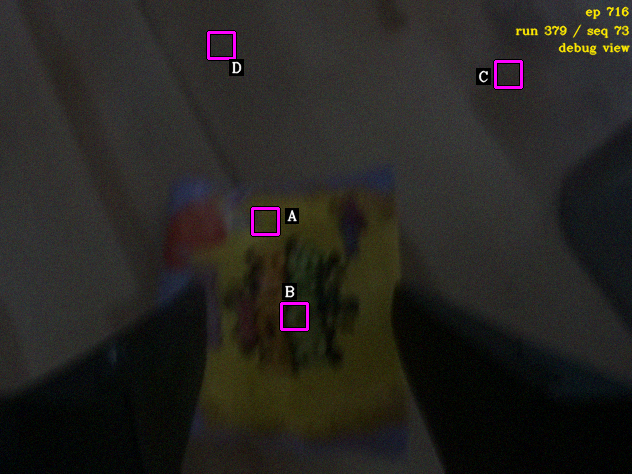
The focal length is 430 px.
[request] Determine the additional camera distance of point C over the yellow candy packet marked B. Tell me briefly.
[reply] Around 4.1 cm, I think.
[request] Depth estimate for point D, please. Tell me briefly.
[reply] 16.2 cm.
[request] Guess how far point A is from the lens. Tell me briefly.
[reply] Somewhere near 13.2 cm.
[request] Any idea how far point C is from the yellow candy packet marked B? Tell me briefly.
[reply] About 11.9 cm apart.
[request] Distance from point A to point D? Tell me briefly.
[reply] Straight line: 7.8 cm.
